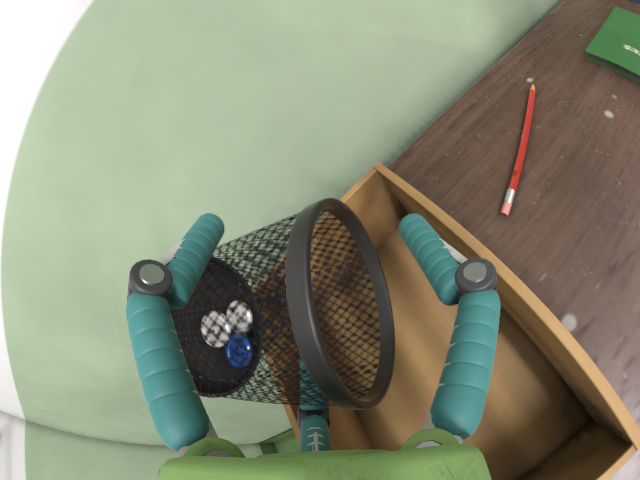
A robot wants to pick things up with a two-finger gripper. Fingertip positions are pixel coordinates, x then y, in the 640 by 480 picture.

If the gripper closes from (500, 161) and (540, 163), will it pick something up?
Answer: Yes

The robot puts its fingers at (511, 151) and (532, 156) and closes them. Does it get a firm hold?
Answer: Yes

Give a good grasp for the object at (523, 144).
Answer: [[510, 137], [539, 142]]

